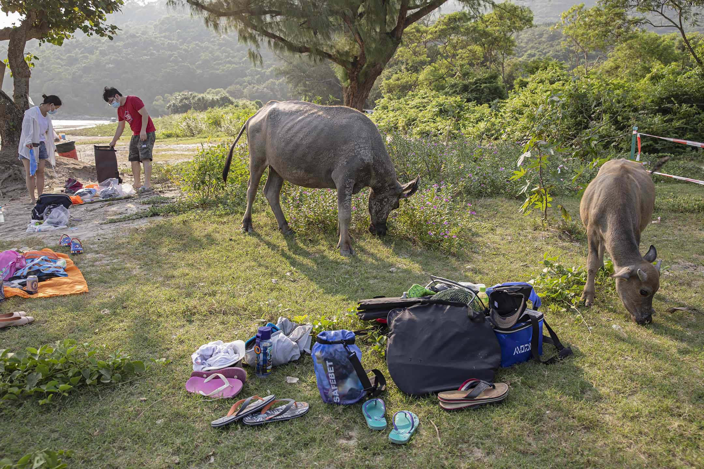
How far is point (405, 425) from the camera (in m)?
3.01
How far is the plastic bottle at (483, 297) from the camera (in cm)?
448.8
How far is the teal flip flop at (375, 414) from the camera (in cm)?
314.3
